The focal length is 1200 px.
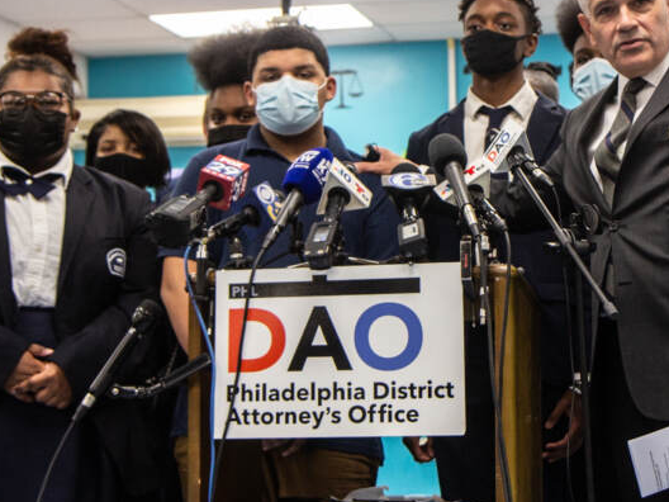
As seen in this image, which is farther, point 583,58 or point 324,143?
point 583,58

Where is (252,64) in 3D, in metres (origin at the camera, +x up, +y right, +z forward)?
(0.46, -0.20, 3.00)

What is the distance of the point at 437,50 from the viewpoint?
9695mm

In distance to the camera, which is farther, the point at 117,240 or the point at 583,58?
the point at 583,58

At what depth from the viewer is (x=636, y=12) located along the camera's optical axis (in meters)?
2.32

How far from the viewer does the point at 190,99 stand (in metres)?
9.94

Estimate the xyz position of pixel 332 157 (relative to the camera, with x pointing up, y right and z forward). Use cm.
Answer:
(16, 0, 207)

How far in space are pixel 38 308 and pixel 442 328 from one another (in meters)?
1.13

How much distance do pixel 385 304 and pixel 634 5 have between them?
2.70 ft

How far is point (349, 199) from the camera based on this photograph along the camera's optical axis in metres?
2.08

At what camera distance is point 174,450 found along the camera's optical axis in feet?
9.78

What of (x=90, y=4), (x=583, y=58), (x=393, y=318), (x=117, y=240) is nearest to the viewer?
(x=393, y=318)

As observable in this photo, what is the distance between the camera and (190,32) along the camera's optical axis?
9.46m

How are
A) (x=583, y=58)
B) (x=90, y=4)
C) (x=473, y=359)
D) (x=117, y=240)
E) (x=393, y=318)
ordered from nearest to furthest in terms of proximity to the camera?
(x=393, y=318) → (x=473, y=359) → (x=117, y=240) → (x=583, y=58) → (x=90, y=4)

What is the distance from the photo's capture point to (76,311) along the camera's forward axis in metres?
2.76

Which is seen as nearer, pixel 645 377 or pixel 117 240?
pixel 645 377

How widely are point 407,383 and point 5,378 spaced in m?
1.02

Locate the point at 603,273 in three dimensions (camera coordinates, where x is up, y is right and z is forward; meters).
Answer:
(-0.04, 0.51, 2.25)

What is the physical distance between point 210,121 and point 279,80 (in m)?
1.07

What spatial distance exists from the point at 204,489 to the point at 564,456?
0.94 meters

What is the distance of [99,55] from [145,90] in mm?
500

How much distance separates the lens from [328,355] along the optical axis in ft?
6.69

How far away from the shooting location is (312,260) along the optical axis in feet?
6.53
